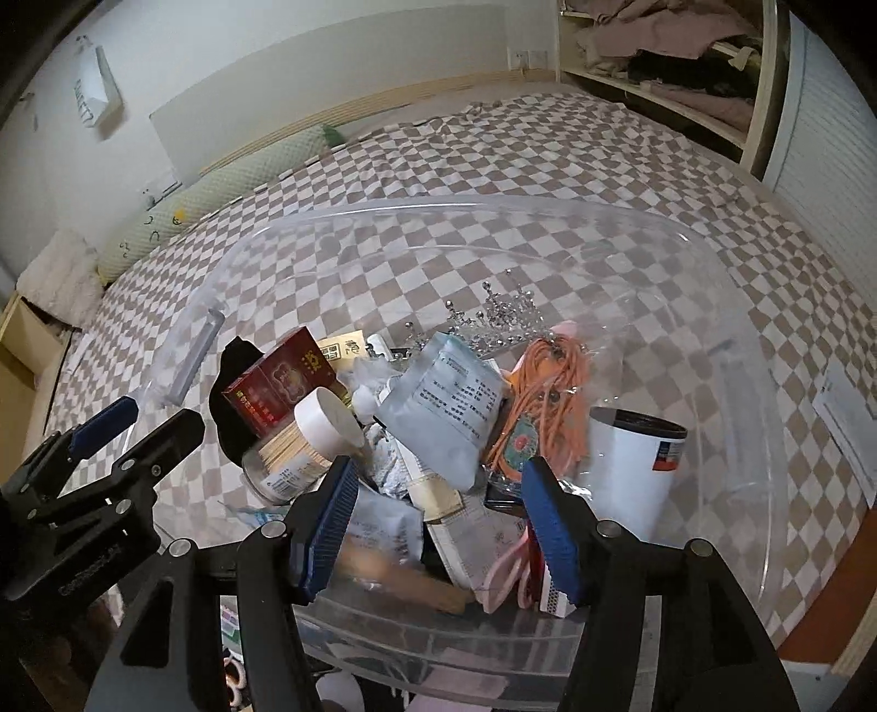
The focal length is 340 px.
Input: Give the pixel coordinates of a grey-blue pouch.
Output: (x=450, y=405)
Input: Locate a red box with one point.
Output: (x=279, y=389)
Input: Is a white-capped toothpick jar in the frame?
Output: Yes.
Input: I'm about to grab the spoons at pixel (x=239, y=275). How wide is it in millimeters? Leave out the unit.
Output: Not found.
